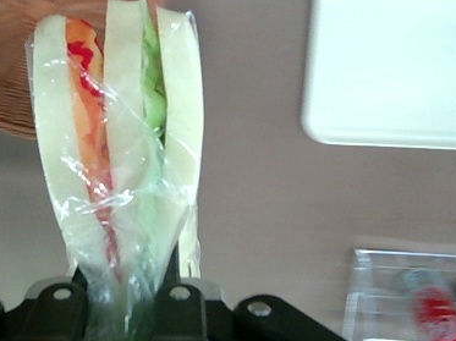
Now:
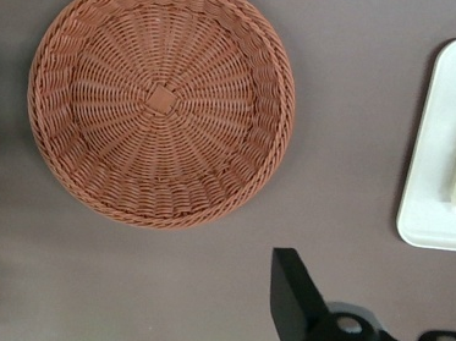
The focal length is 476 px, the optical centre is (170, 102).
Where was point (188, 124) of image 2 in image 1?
hidden
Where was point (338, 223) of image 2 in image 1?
[246, 125]
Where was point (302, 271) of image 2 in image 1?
on the gripper
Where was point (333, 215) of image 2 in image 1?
[240, 117]
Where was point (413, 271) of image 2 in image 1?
[334, 171]
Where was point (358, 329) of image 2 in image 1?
on the gripper
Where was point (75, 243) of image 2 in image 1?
out of view
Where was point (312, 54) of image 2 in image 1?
out of view
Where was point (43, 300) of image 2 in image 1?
out of view
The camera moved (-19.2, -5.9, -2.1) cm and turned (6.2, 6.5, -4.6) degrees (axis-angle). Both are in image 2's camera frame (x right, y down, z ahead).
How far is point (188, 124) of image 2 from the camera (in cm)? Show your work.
In image 1: hidden, so can't triangulate
Depth by eye ~ 56.4 cm
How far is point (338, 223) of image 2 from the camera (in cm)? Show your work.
In image 1: (246, 125)
Lens distortion: small
Corrected for the turn = (246, 125) rotated by (-6.2, -6.5, 4.6) degrees = (188, 180)
Parallax in x = 188 - 338 = -150 px
Pixels from centre = 188 - 170 = 18 px
Depth = (focal length * move right - pixels from centre * move ahead) / parallax = (476 * (-19.2) - 18 * (-2.1)) / (-150) = (-9139.2 - (-37.8)) / (-150) = -9101.4 / (-150) = 60.7 cm
